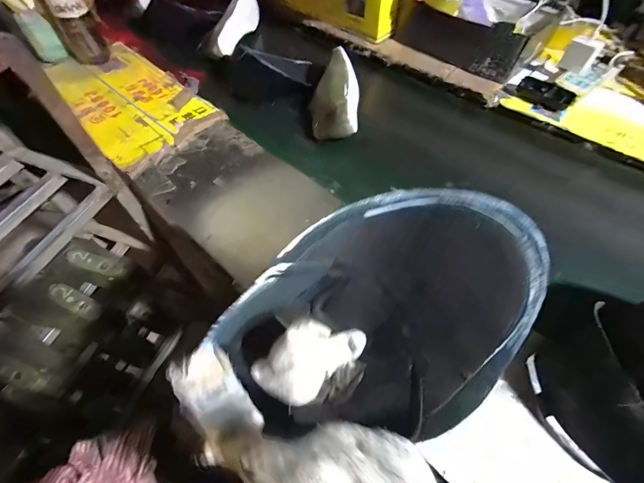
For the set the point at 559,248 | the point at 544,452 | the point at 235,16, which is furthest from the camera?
the point at 235,16

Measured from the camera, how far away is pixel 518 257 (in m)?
0.22

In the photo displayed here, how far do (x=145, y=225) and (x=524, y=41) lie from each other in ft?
2.79

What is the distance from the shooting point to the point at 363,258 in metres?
0.25

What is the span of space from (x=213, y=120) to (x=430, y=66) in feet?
1.73

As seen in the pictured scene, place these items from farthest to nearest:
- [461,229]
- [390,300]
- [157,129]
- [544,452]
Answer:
[157,129] → [544,452] → [390,300] → [461,229]

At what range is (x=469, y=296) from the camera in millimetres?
248

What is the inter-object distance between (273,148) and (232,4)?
40.5 cm

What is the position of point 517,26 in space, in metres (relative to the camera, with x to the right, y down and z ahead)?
(0.445, -0.487, 0.698)

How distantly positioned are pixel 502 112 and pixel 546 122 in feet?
0.29

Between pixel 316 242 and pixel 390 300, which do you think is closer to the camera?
pixel 316 242

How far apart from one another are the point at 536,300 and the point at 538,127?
0.58 meters

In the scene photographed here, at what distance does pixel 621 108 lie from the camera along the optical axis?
64.9 cm

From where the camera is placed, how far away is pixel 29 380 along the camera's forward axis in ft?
1.57

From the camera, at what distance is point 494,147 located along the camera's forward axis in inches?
26.76

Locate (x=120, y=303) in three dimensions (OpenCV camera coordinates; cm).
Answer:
(-41.9, 12.9, 63.9)

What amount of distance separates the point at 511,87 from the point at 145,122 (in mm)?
788

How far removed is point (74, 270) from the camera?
2.166 feet

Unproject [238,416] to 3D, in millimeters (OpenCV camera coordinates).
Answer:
(-49, 103, 180)

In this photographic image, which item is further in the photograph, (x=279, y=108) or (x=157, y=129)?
(x=279, y=108)

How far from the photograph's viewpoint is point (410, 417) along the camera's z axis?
24.9cm

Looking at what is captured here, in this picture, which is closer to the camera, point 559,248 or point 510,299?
point 510,299

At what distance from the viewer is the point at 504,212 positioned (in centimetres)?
21.7
